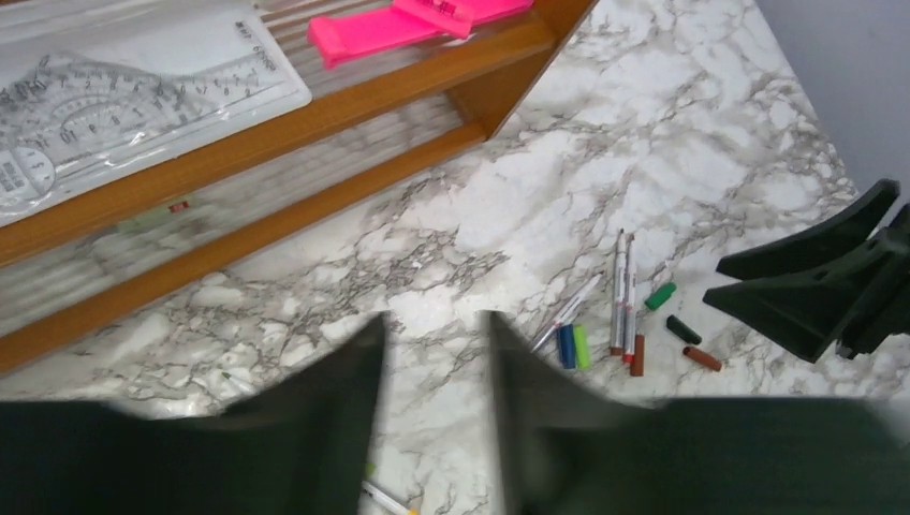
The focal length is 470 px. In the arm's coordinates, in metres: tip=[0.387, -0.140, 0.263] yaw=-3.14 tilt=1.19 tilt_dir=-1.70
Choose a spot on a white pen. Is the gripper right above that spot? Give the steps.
White pen: at (563, 317)
Spot straight below the gripper: (350, 372)
Offset right in the image: about 0.193 m
Offset up in the image: about 0.053 m
Image right, in the arm's axes = (cos(yaw), sin(yaw)) = (cos(-3.14), sin(-3.14)) = (-1.000, -0.002)
Image up, in the arm's axes = (-sin(yaw), cos(yaw)) = (0.002, -1.000)
Move = offset right * image right + offset up * image up = 0.193 * (-1.000, -0.002) + 0.053 * (0.002, -1.000) = (-0.193, -0.053) m
Goal = tip + move = (0.387, -0.140) + (-0.193, -0.053) = (0.194, -0.193) m
Distance to move = sqrt((-0.193)^2 + (-0.053)^2) = 0.200 m
Lined up (within 0.02 m)? 0.200 >= 0.02, so no
